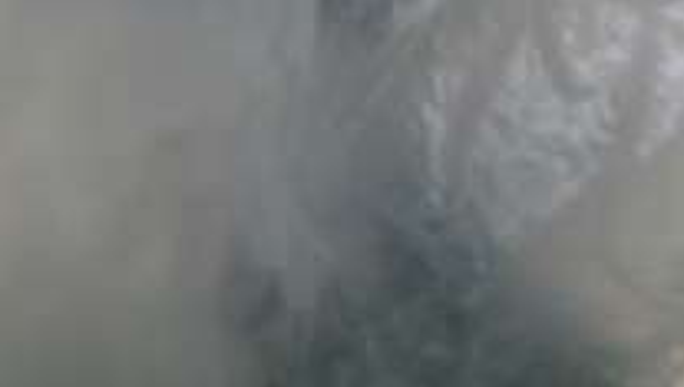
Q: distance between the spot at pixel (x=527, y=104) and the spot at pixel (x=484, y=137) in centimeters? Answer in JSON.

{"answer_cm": 1.0}

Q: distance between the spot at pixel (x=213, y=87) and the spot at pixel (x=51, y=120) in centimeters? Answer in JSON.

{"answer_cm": 3.4}

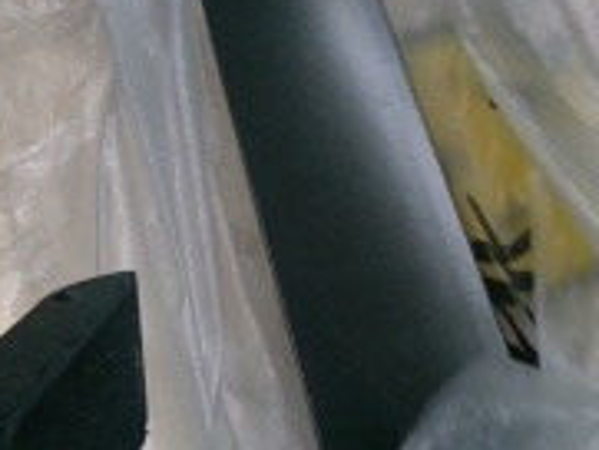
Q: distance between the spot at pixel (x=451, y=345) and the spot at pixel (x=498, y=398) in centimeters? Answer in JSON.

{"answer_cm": 2.0}

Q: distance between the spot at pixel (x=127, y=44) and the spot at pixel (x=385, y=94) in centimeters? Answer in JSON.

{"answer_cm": 9.4}

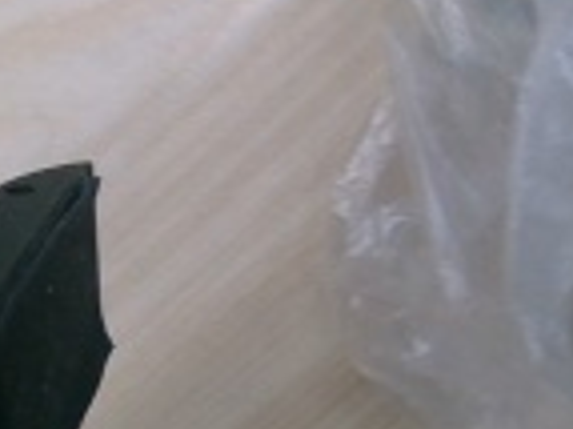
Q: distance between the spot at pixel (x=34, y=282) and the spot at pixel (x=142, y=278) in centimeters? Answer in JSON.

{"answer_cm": 8.5}

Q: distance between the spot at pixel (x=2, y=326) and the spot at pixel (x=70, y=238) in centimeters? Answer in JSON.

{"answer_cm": 2.3}

